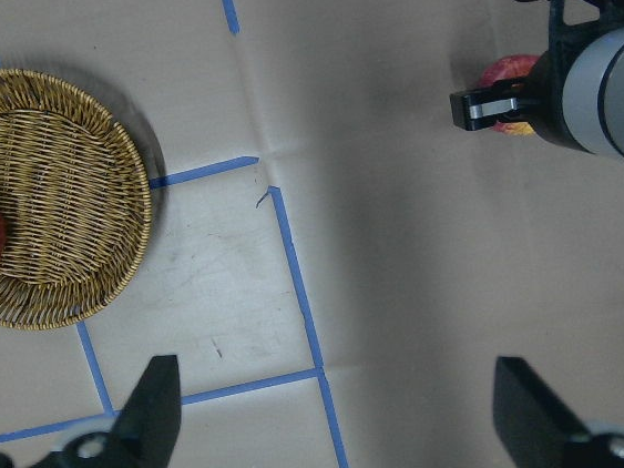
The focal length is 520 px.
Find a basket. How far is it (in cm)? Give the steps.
Pixel: (20, 141)
Edges: (38, 73), (38, 328)
Size in pixels = 328 - 73 = 255 px
True size ≈ 24.4 cm
Distance from the camera = focal length · true size / size in pixels = 520 · 24.4 / 255 = 49.8 cm
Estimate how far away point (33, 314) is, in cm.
51.7
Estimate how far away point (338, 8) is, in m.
0.479
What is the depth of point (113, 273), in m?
0.508
